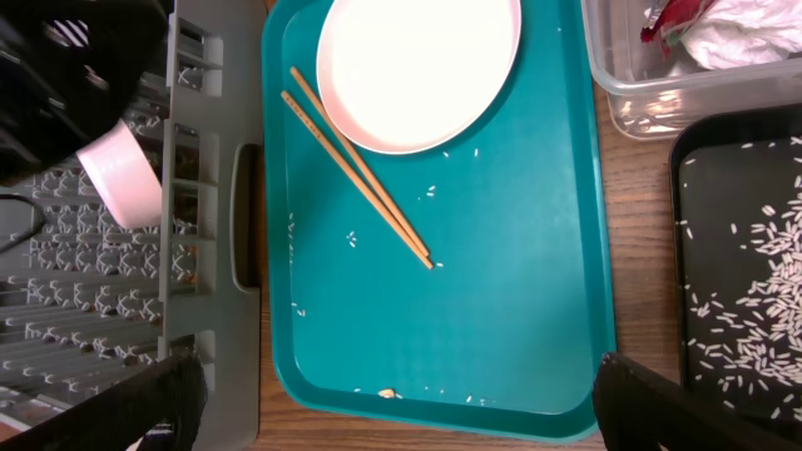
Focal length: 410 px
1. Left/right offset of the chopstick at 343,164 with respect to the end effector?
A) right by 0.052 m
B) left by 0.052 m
B
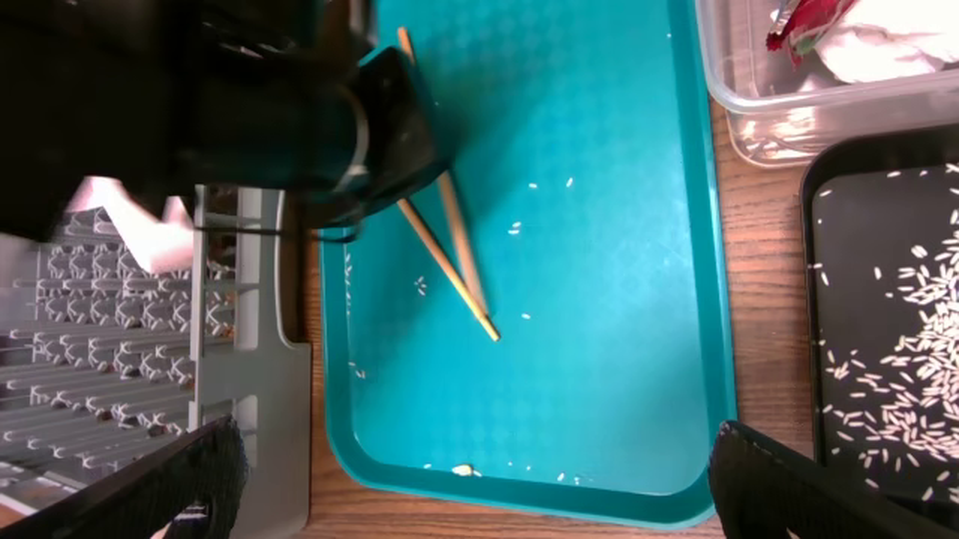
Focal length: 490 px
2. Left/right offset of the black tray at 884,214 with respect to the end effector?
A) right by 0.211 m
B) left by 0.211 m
A
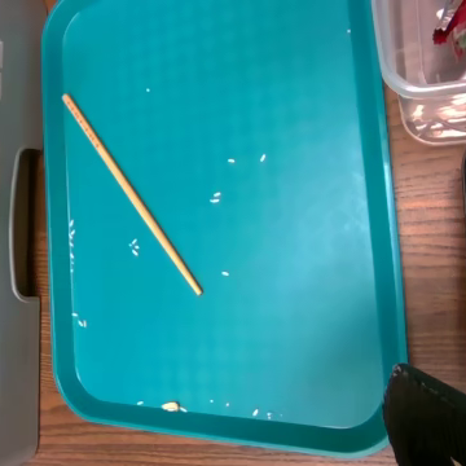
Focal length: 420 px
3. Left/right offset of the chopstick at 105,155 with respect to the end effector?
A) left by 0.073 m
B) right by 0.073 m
A
